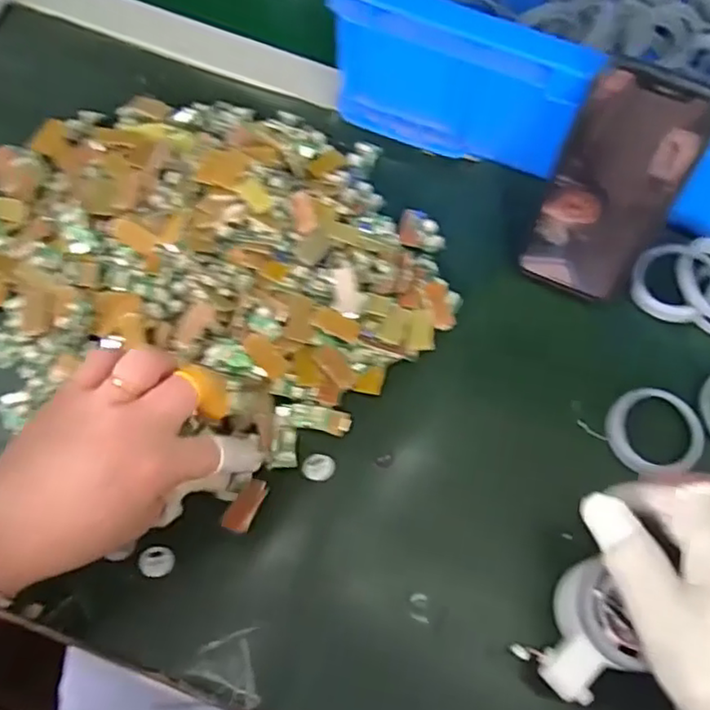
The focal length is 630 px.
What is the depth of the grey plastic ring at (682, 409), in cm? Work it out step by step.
Edges: (604, 433), (705, 434)
True span ~ 6.5 cm
Span in the image = sqrt((705 - 604)**2 + (434 - 433)**2) = 101 px
Distance = focal length * true span / span in the image = 630 * 6.5 / 101 = 40.5 cm
